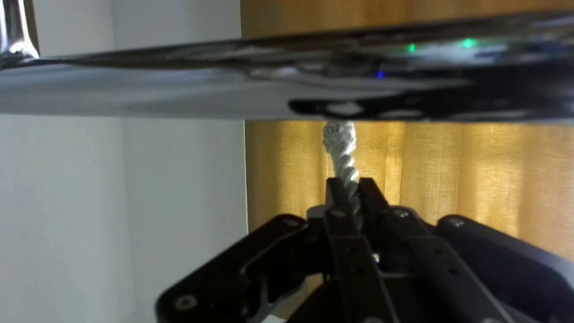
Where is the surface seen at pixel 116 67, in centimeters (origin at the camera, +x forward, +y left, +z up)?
(11.3, 5.9, 3.3)

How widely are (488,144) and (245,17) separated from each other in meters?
0.737

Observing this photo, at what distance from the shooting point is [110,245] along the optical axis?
4.885ft

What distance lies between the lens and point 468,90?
0.255 ft

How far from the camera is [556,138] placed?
27.08 inches

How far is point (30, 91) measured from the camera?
0.434 ft

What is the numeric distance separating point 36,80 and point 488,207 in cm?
94.0

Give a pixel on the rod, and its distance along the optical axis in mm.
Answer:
[179,87], 106 mm

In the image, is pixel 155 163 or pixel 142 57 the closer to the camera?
pixel 142 57

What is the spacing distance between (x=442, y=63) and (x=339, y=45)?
0.025 metres

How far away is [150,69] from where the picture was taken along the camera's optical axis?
0.108m

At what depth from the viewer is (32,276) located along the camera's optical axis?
1196mm

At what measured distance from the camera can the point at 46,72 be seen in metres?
0.126

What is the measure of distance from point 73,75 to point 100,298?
166.4 cm

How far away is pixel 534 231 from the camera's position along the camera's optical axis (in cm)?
78.5

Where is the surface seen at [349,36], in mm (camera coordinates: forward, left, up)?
(84, -15, 32)

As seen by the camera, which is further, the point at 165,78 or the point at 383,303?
the point at 165,78

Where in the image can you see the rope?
(346,162)

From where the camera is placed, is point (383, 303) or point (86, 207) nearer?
point (383, 303)
